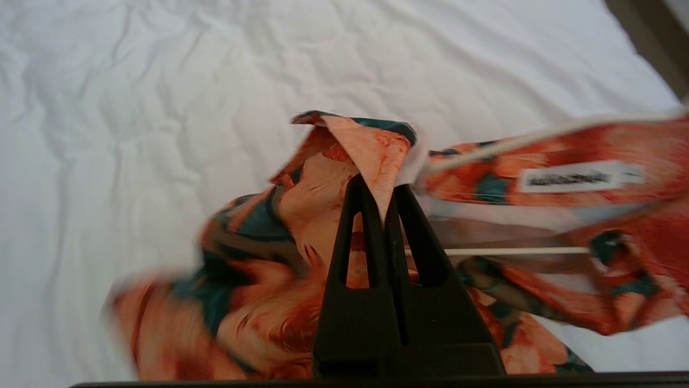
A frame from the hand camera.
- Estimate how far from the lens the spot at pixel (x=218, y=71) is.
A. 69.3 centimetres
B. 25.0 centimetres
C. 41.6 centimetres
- C
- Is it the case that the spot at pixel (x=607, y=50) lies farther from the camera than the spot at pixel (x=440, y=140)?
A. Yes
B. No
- A
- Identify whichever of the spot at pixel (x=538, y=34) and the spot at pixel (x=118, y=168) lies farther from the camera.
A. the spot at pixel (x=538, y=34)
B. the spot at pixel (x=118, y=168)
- A
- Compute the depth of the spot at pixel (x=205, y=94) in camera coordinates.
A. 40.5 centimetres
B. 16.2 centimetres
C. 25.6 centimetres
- A
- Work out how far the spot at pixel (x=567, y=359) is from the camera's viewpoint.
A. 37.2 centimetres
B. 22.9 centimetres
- A
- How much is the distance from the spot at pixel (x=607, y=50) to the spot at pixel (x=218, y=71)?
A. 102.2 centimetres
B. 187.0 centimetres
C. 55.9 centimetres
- C
